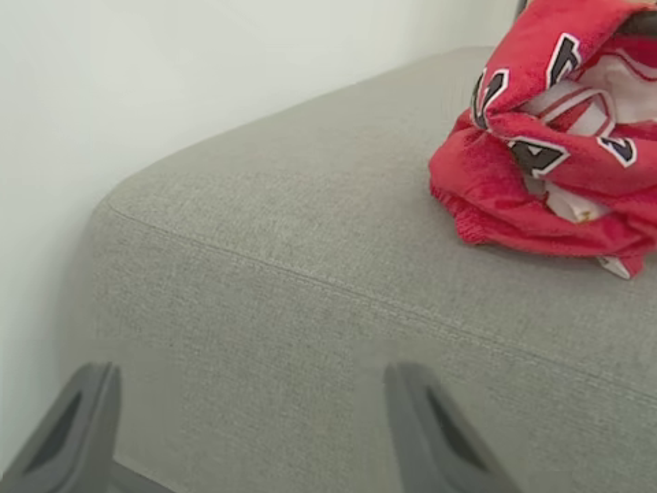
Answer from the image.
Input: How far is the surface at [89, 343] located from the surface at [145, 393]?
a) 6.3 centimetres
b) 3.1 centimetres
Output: a
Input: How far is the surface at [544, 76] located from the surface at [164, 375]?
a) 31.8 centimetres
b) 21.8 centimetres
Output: a
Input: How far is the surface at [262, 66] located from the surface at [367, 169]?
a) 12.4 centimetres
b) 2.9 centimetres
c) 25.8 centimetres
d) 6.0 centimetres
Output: c
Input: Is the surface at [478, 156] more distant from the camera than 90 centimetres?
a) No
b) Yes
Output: a
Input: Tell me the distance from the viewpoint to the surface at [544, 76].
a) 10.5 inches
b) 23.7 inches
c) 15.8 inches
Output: c
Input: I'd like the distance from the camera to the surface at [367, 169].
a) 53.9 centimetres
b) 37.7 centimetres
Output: a
